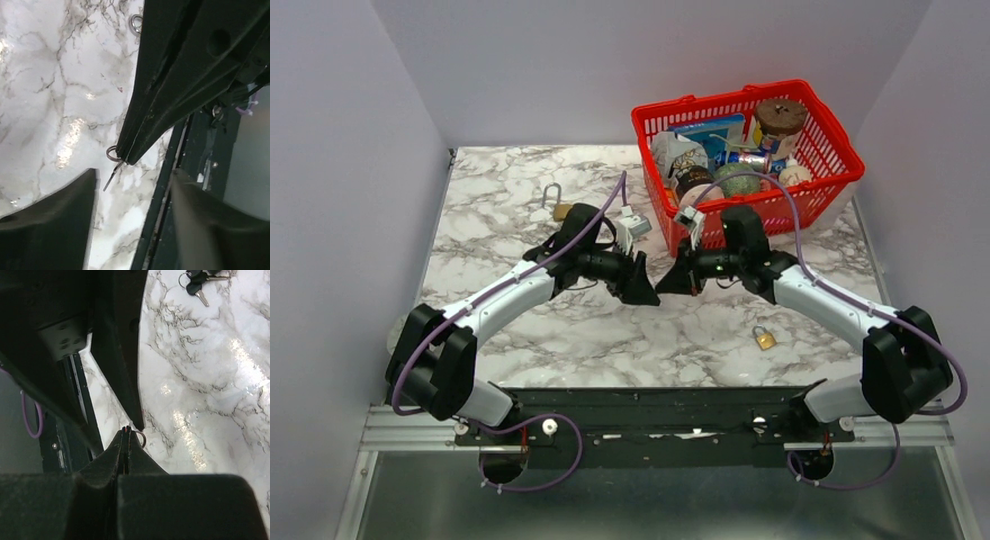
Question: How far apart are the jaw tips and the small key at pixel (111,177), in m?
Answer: roughly 0.163 meters

